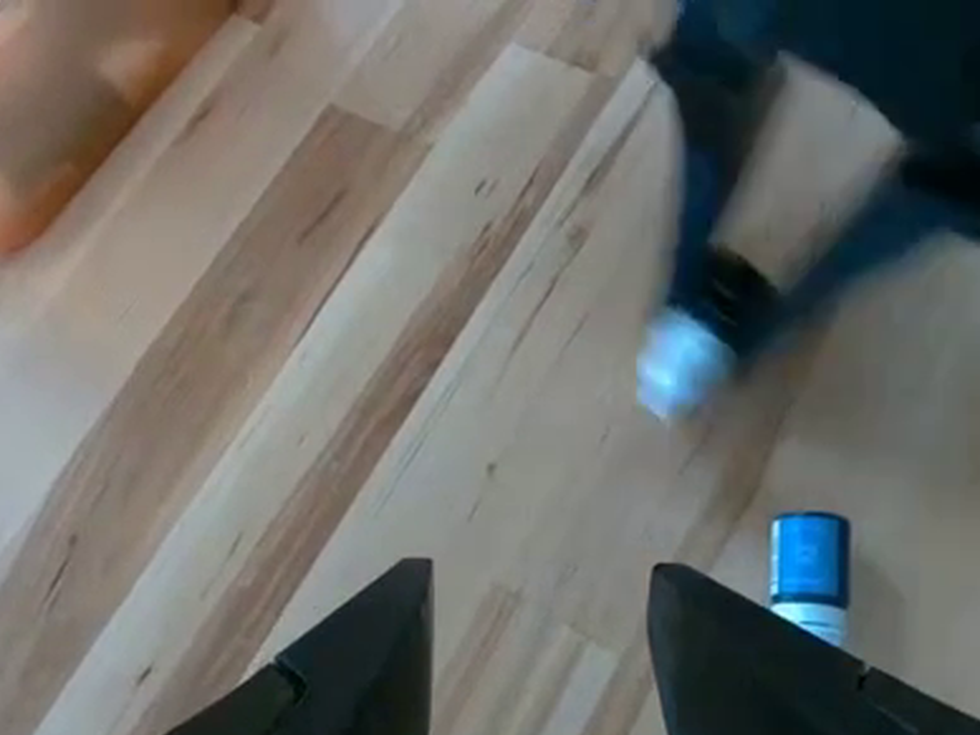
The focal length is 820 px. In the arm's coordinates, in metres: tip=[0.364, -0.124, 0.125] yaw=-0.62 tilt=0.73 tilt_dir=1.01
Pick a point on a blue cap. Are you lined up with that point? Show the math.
Blue cap: at (809, 531)
Spot straight below the gripper: (543, 698)
Offset right in the picture ≈ 0.069 m
Offset up in the picture ≈ 0.038 m
Picture right, in the arm's axes = (cos(yaw), sin(yaw)) = (cos(-0.62), sin(-0.62)) = (0.814, -0.581)
Picture up, in the arm's axes = (-sin(yaw), cos(yaw)) = (0.581, 0.814)
Move = offset right × picture right + offset up × picture up = 0.069 × (0.814, -0.581) + 0.038 × (0.581, 0.814) = (0.078, -0.009) m
Goal = tip + move = (0.364, -0.124) + (0.078, -0.009) = (0.442, -0.133) m
Length of the move = √(0.078² + (-0.009)²) = 0.079 m
Lined up (within 0.02 m)? 0.079 ≥ 0.02, so no
